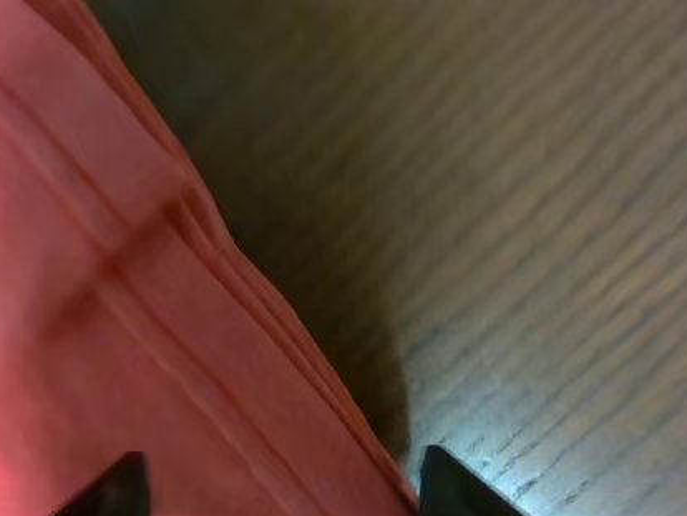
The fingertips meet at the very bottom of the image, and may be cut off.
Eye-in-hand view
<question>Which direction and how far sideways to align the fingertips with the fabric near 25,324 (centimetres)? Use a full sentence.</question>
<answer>Seen from the wrist camera, the fabric near 25,324 is offset from the fingertips by 4.8 centimetres left.</answer>
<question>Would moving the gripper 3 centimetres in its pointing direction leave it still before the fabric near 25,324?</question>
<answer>Nope.</answer>
